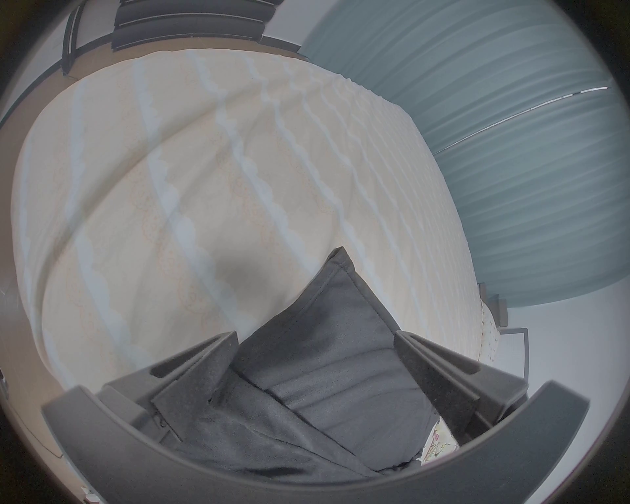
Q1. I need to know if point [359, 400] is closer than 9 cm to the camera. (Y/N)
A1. N

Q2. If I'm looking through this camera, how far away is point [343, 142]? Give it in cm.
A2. about 25.5 cm

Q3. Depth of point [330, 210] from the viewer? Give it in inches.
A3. about 7.8 in

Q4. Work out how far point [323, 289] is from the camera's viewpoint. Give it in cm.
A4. about 16.3 cm

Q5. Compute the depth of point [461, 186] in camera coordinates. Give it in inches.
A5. about 40.4 in

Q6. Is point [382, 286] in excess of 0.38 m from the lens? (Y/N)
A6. N

